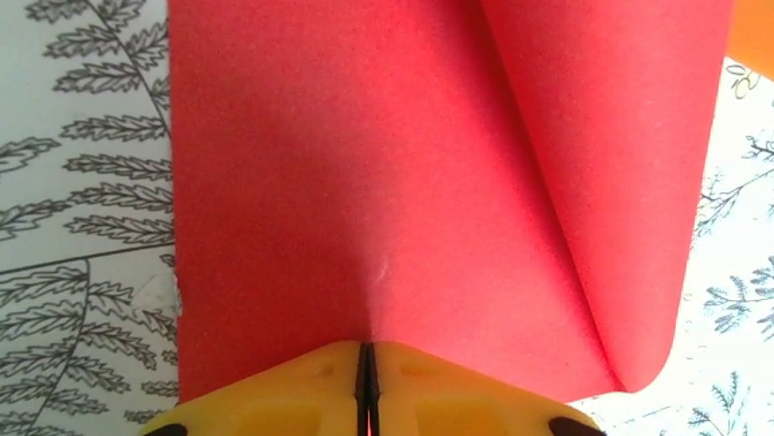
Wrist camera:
Straight-line distance, gripper fingertips to the red sheet at pixel <448, 53>? Report lengths in inches. A rough figure will do. 2 inches.
